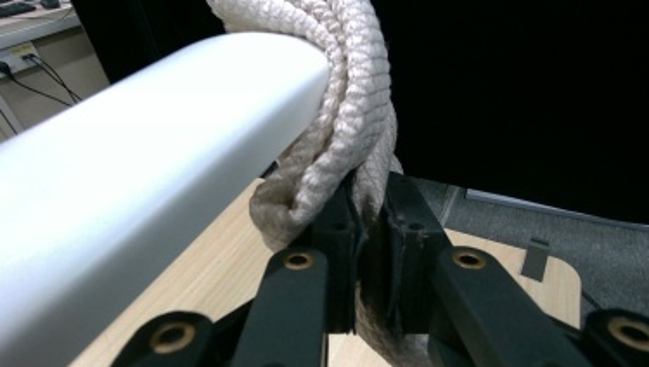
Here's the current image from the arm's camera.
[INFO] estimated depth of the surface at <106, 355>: 0.374 m
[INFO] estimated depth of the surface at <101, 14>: 1.250 m
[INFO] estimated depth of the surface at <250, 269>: 0.439 m
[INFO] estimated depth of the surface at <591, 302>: 0.996 m
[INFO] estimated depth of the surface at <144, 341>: 0.056 m
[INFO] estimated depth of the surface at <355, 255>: 0.082 m
